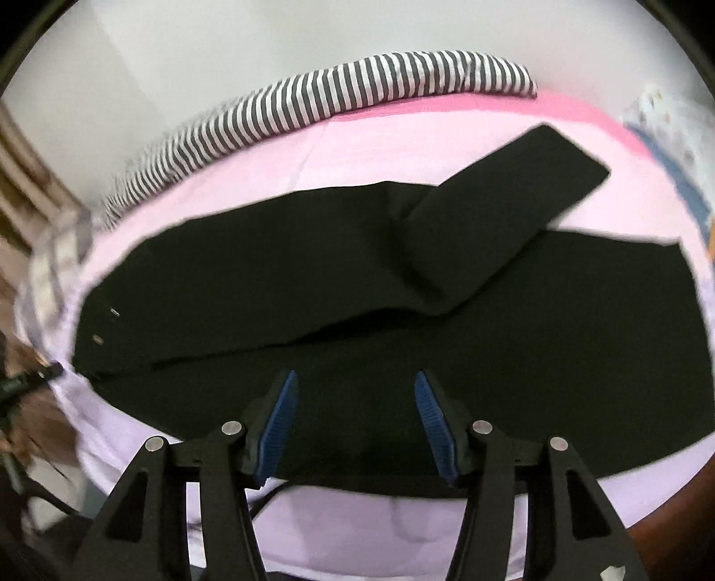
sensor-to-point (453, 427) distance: 7.6 cm.
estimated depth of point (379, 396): 14.6 cm.
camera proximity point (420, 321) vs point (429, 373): Point (429, 373).
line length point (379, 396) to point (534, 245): 15.2 cm.
